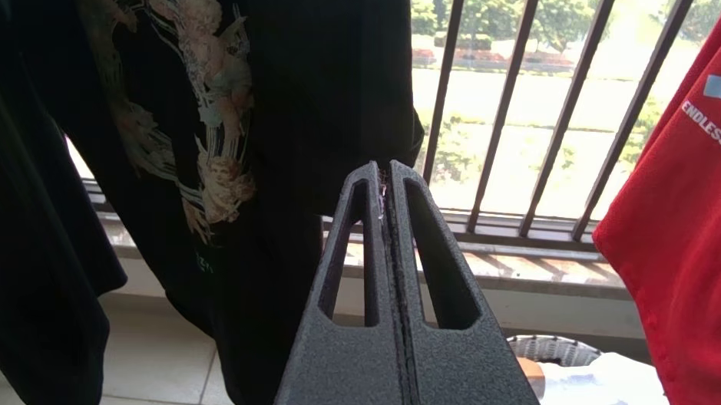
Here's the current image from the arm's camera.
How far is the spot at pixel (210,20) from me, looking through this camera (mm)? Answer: 218 millimetres
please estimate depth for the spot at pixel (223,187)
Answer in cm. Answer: 24 centimetres
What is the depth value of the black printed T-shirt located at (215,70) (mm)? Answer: 223 millimetres
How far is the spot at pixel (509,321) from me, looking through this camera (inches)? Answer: 53 inches
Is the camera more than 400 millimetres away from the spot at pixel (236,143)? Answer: no
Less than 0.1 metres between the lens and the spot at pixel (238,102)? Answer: no
